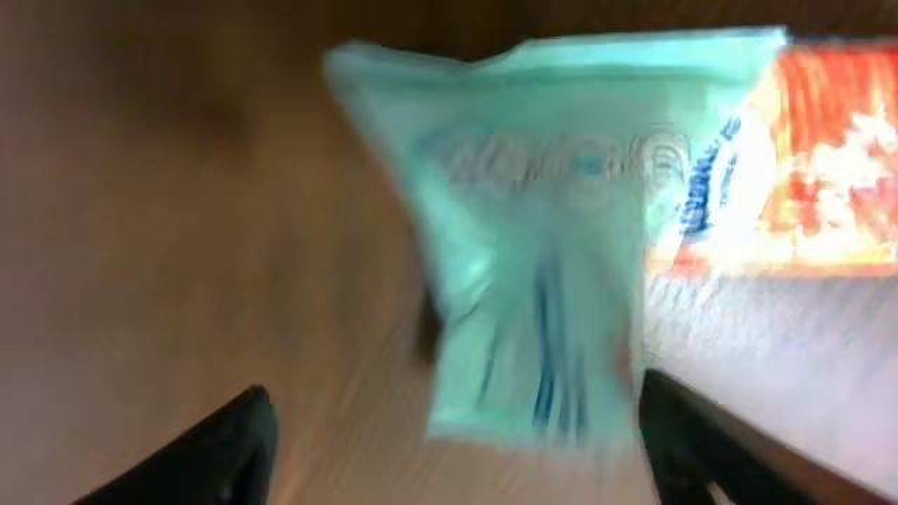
[request] in my own camera frame should I move up or down so I'm pointing straight at the orange packet seen at [828, 167]
[reply] up
[request] For alignment with the orange packet seen at [828, 167], would you move the gripper left or right?
[reply] right
[request] how far is the orange packet seen at [828, 167] in front of gripper along the direction its pointing
Give it in inches. Leave out the unit.
[reply] 1.2
